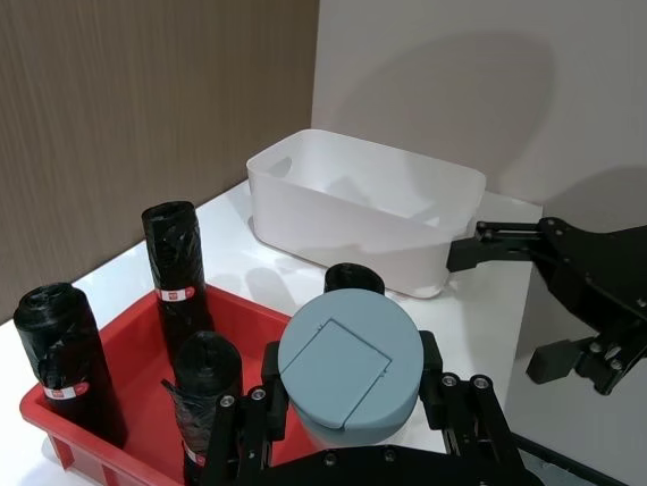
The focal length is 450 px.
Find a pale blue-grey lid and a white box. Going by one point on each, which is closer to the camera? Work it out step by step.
Pale blue-grey lid: at (351, 352), depth: about 16.0 cm
White box: at (336, 199), depth: about 53.0 cm
Compare the depths: 16.0 < 53.0
Closer: pale blue-grey lid
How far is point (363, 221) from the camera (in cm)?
52.8
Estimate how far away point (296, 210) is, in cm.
56.6
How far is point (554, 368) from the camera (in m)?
0.198
